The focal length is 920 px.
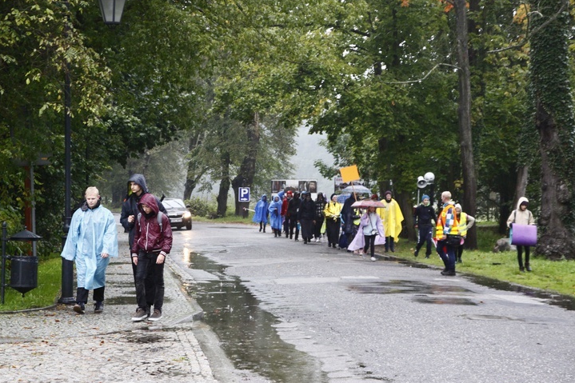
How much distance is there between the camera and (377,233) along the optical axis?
2512 cm

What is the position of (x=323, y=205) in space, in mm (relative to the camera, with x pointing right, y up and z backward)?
(1353, -541, -34441)

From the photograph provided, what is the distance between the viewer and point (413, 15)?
30.9 meters

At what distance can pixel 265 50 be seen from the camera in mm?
19820

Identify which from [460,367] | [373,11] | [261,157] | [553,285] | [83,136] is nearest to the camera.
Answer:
[460,367]

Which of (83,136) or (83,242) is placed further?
(83,136)

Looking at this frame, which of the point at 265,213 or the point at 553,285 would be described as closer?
the point at 553,285

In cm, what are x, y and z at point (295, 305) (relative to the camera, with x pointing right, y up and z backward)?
(12, -167, -1346)

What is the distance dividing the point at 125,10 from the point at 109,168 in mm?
13115

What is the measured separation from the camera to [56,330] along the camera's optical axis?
10516 millimetres

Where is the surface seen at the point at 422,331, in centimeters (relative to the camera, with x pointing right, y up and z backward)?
(156, -162, -1060)

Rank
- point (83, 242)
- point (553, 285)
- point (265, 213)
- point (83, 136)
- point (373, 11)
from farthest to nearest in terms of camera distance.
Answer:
point (265, 213) > point (373, 11) > point (83, 136) > point (553, 285) > point (83, 242)

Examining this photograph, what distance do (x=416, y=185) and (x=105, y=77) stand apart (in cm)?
1981

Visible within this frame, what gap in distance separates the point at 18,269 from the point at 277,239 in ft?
78.6

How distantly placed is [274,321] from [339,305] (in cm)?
177

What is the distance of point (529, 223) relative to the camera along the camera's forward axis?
2042 cm

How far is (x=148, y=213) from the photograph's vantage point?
11.7 m

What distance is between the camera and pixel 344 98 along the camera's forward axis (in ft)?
98.9

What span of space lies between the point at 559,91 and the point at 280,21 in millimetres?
8081

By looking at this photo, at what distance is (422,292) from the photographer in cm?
1514

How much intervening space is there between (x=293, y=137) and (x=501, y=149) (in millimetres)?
36692

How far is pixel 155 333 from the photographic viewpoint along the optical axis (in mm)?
10495

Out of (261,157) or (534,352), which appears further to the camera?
(261,157)
